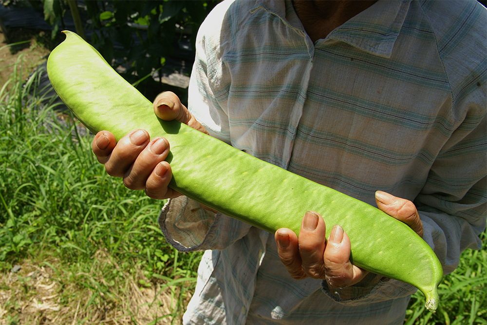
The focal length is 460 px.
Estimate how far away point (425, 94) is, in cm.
33.0
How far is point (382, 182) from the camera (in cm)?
36.4
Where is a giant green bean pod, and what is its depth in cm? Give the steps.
Location: (240, 172)
Endpoints: (47, 66), (439, 280)
Size in the image = √((439 − 47)² + (280 − 66)²) = 447 px
Physical size ≈ 32.0 cm
Depth = focal length × physical size ÷ size in the image = 460 × 32.0 ÷ 447 = 32.9 cm
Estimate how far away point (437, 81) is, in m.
0.325
